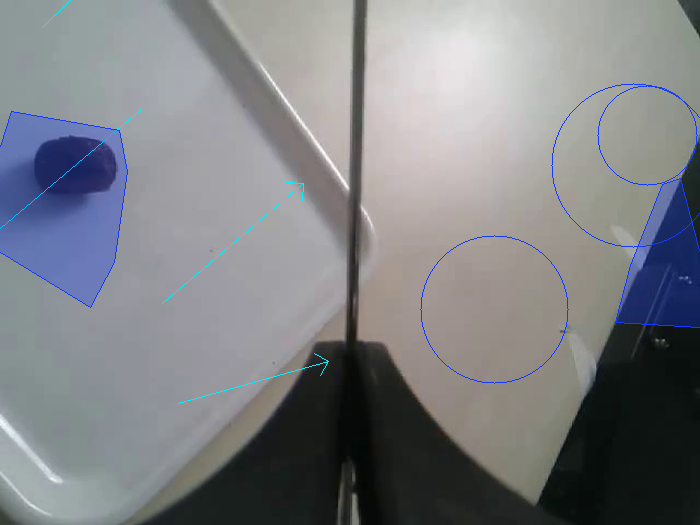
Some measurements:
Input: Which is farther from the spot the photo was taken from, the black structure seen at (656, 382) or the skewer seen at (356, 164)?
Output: the black structure
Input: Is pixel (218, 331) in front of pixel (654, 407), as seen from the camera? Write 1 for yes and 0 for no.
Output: 1
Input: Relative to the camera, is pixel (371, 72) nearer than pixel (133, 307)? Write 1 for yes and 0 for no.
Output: 0
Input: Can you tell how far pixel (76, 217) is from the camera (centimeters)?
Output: approx. 21.6 cm
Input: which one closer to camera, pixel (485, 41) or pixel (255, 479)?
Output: pixel (255, 479)
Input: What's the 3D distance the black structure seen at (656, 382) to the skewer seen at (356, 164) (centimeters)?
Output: approx. 25.6 cm
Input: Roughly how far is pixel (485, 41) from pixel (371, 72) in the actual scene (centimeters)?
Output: approx. 12.8 cm
